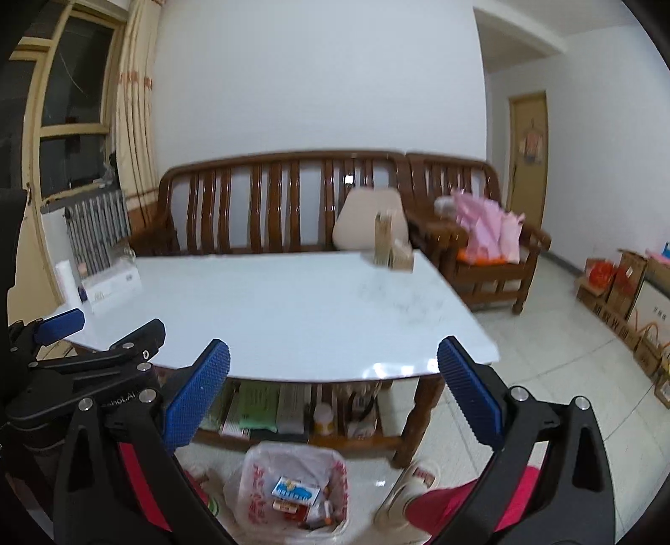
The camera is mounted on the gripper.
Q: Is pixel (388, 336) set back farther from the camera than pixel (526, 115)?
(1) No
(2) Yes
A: 1
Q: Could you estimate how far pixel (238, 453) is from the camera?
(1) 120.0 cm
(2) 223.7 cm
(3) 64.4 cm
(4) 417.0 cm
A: 3
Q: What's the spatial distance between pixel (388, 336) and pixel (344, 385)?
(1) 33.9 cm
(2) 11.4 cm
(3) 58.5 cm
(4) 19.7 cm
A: 2
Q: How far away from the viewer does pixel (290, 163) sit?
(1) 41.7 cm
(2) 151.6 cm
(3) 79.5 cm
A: 2
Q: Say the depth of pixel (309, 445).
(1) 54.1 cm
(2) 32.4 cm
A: 1
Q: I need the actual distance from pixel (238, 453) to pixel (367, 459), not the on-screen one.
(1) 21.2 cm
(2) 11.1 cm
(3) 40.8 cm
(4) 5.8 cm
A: 3
